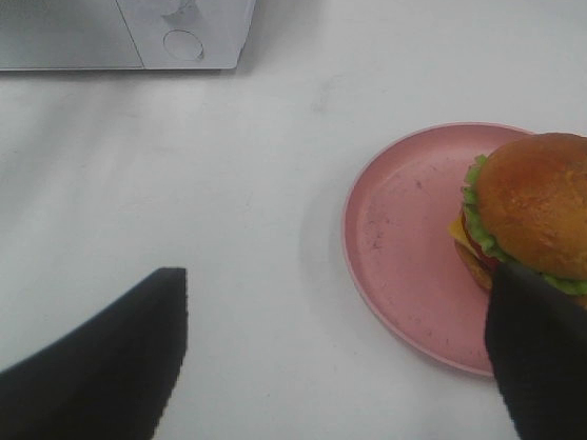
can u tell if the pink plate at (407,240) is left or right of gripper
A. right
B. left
A.
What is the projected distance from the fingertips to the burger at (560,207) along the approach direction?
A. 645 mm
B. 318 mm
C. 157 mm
C.
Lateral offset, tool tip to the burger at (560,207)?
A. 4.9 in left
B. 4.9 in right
B.
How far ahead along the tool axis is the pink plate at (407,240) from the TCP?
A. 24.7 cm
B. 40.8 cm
A.
